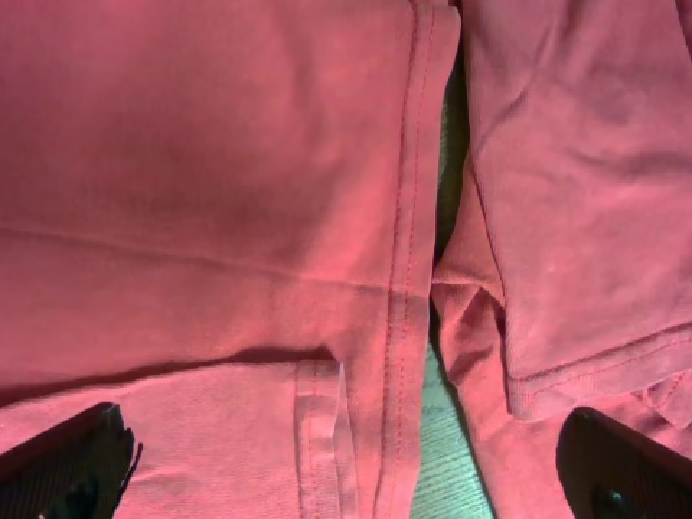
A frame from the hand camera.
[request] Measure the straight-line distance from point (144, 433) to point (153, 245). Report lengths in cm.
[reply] That's roughly 6.6 cm.
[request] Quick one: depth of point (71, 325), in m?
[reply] Estimated at 0.159 m.
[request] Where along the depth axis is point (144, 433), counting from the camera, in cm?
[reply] Depth: 16.4 cm.
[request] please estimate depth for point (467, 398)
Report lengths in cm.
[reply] Close to 17.2 cm.
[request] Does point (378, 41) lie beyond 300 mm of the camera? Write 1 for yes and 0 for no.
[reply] 0
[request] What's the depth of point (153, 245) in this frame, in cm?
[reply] That's 16.1 cm.
